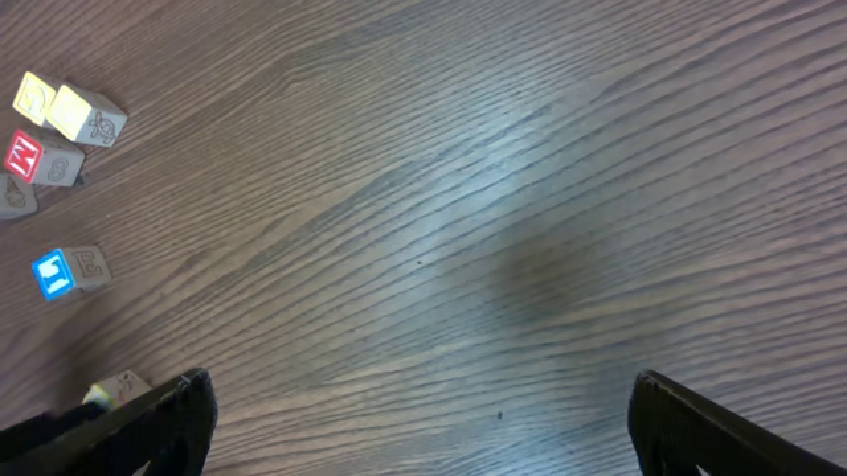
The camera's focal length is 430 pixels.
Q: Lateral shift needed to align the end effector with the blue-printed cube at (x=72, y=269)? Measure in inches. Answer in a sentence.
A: Measured sideways from the fingers, the position of the blue-printed cube at (x=72, y=269) is 10.0 inches left.
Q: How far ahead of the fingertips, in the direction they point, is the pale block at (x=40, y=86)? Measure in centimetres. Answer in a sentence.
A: In the pointing direction, the distance still to close between the jaws and the pale block at (x=40, y=86) is 24.6 centimetres.
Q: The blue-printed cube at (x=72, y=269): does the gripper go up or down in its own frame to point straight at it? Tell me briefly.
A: It's down in the gripper's frame.
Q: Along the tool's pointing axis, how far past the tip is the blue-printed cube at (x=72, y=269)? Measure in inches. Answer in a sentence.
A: The gripper's remaining advance to be level with the blue-printed cube at (x=72, y=269) is 7.7 inches.
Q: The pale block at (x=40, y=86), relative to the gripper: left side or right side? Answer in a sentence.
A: Aligning the TCP with the pale block at (x=40, y=86) requires a shift to the left.
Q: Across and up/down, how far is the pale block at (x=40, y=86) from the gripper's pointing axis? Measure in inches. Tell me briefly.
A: You'd move 10.7 inches left and 1.7 inches up.
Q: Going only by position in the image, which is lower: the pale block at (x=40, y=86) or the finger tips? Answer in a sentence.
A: In the image, the finger tips appear lower than the pale block at (x=40, y=86).
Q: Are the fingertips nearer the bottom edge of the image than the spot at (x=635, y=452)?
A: No.
